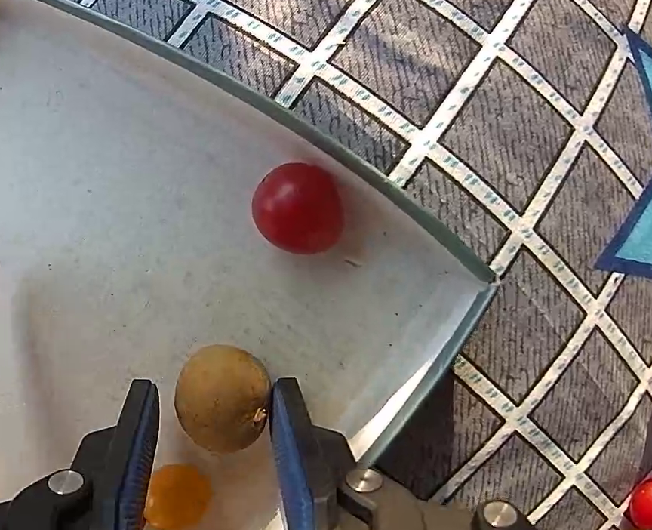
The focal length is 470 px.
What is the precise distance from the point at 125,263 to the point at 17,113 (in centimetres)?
6.6

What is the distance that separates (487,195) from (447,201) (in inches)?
0.52

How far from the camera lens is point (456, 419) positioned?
0.137m

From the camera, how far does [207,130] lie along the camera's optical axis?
126 millimetres

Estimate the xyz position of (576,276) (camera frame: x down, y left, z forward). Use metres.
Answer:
(0.003, -0.083, 0.135)

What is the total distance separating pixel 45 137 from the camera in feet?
0.408

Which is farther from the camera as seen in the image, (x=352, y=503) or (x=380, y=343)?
(x=380, y=343)

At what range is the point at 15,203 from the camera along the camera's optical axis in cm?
12.5

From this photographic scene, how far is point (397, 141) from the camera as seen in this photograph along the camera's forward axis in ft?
0.430

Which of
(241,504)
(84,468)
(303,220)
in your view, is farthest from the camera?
(241,504)

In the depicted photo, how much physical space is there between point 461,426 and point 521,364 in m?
0.027

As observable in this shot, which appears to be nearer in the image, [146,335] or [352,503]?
[352,503]

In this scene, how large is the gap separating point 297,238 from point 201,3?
83 mm

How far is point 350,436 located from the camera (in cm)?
13.1

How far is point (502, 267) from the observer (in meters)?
0.134

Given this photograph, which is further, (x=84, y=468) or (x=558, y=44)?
(x=558, y=44)

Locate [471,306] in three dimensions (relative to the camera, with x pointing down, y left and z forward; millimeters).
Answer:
(9, -34, 102)

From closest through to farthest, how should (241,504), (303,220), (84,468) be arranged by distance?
(84,468)
(303,220)
(241,504)

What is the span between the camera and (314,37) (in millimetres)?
129

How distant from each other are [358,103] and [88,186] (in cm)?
8.5

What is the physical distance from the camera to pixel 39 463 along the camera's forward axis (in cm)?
13.0

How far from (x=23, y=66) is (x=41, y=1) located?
0.037m

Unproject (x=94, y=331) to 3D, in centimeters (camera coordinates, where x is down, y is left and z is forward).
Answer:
(2.1, 7.0, 12.8)
